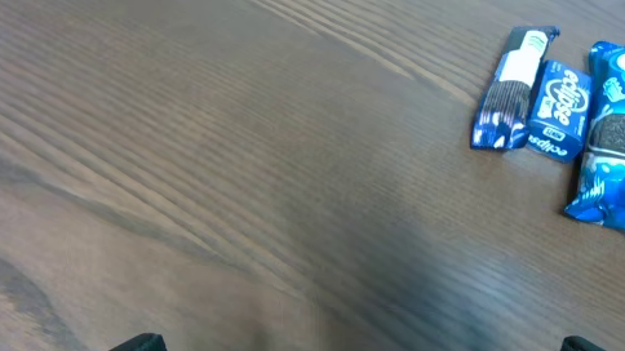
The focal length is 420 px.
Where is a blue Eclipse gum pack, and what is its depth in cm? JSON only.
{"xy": [557, 124], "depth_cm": 26.5}
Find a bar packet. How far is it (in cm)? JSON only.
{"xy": [500, 127], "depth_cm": 25.8}
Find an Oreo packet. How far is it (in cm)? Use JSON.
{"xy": [617, 203], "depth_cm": 23.0}
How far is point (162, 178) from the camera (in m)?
0.22
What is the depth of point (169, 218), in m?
0.21
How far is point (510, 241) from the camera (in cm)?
23.9
